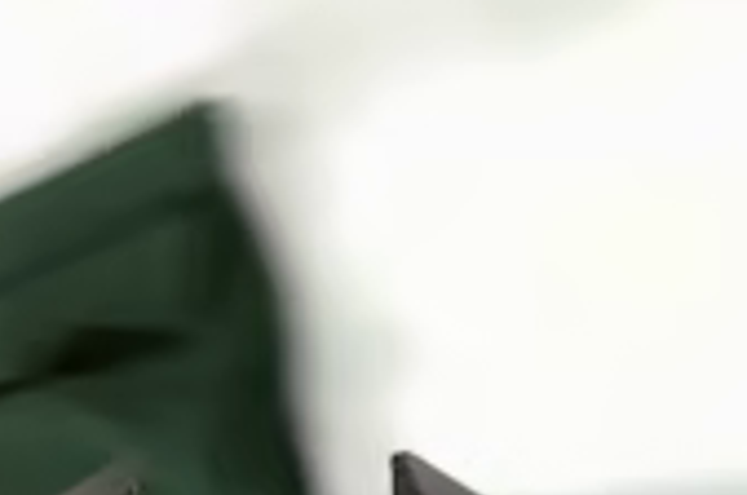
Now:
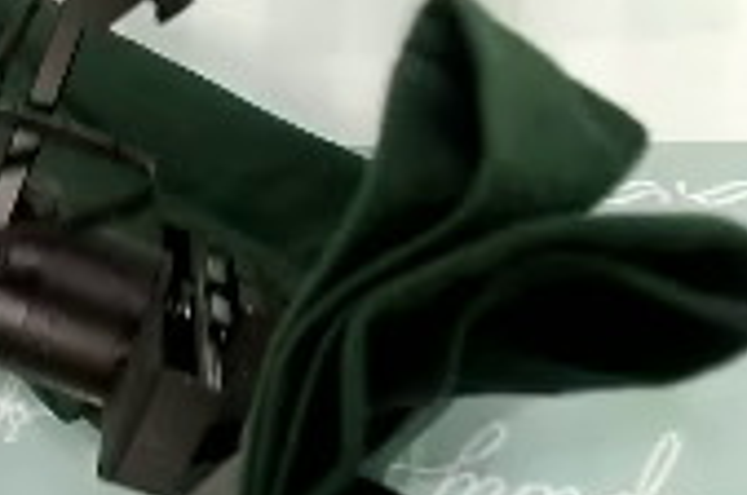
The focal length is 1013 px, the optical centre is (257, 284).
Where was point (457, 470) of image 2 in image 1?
out of view
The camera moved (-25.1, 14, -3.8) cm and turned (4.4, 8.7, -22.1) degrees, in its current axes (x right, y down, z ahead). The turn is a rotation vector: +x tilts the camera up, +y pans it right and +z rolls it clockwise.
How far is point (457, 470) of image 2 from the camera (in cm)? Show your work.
Same point in image 1: out of view, so can't triangulate
Depth by eye ≈ 42.0 cm
